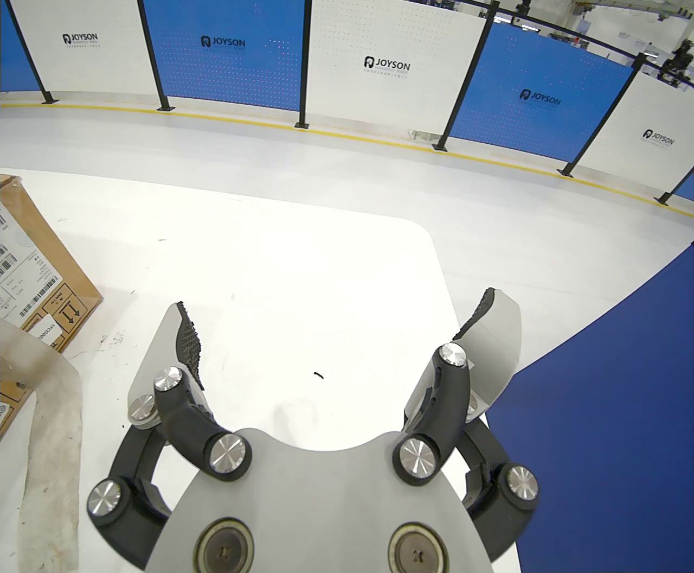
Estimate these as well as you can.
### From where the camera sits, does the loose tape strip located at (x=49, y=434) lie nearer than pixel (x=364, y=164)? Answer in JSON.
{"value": true}

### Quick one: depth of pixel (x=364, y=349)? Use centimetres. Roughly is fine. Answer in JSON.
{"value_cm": 31}

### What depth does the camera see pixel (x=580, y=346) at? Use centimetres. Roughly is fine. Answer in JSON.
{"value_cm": 54}

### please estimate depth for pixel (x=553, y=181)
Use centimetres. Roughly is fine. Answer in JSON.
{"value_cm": 250}

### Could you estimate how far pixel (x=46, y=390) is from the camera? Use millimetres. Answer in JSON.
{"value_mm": 234}

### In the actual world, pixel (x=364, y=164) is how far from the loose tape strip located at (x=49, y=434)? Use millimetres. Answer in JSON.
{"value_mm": 2297}

